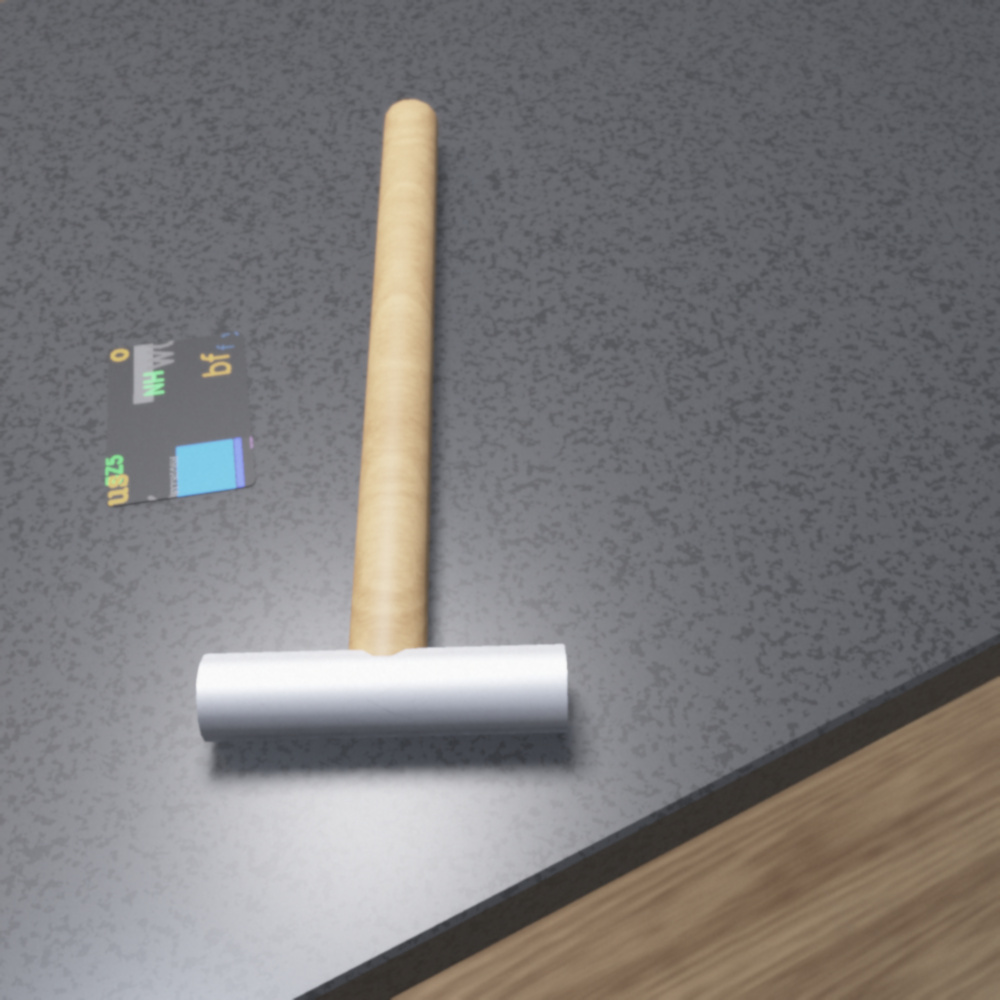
**Which is at less depth: the card at (x=178, y=420) or point (x=341, y=184)?**
Should be the card at (x=178, y=420).

**What is the true 3D distance from point (x=138, y=415) to the hammer at (x=391, y=536)? Measure in inches.**
About 5.3in, straight-line.

**Let me know the depth of the hammer at (x=391, y=536). Measure in inches.**
Roughly 17.0in.

**Judging from the image, how far is the card at (x=178, y=420) from point (x=289, y=564)? Measure in inches.**
I get 3.4in.

**How far is it from point (x=341, y=184) over to point (x=232, y=58)? Measure in inches.**
It comes to 5.1in.

**Taking depth into account, what's the distance between point (x=135, y=381) and point (x=359, y=228)? Measure in inches.**
Somewhere around 5.0in.

